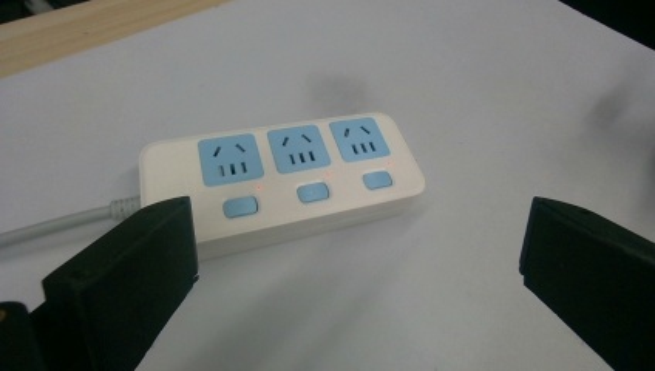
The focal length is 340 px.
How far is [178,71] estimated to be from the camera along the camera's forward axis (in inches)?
10.65

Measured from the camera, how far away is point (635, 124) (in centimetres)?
33.3

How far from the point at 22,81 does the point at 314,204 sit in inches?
9.30

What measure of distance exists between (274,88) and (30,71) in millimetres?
180

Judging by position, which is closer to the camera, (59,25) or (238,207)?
(238,207)

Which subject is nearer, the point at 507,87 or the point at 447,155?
the point at 447,155

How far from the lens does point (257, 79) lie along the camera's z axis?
0.918 ft

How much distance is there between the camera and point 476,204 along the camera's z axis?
0.247 metres

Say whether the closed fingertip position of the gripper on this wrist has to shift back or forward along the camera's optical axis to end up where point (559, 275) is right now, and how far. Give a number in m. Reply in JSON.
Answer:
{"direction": "back", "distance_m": 0.036}

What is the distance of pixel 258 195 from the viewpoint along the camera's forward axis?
0.620ft

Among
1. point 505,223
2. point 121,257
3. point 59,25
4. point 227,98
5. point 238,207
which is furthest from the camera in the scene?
point 59,25

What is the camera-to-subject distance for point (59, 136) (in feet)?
0.729

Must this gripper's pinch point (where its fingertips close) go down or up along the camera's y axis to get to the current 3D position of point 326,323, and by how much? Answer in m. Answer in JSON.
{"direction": "down", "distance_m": 0.071}

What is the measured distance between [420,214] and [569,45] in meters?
0.333

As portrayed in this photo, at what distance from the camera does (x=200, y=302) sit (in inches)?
7.15

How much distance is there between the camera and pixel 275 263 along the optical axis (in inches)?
7.86

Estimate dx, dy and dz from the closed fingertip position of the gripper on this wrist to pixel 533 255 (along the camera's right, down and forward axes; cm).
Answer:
(4.1, 1.1, -2.9)

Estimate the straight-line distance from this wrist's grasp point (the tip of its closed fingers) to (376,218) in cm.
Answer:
11.2

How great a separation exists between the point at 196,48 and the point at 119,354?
0.282 metres

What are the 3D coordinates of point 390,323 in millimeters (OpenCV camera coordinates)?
(37, 80, 191)

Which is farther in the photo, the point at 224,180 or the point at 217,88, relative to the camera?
the point at 217,88

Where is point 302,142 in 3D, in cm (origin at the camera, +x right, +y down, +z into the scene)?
(-1.5, -2.7, 21.3)

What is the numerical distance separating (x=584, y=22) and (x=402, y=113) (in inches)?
13.56

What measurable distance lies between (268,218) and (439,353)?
0.401 ft

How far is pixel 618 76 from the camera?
1.234ft

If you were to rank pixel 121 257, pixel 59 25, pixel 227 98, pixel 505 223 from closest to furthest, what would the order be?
pixel 121 257
pixel 505 223
pixel 227 98
pixel 59 25

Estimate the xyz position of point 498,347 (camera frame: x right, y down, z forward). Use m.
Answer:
(0.101, 0.095, 0.194)
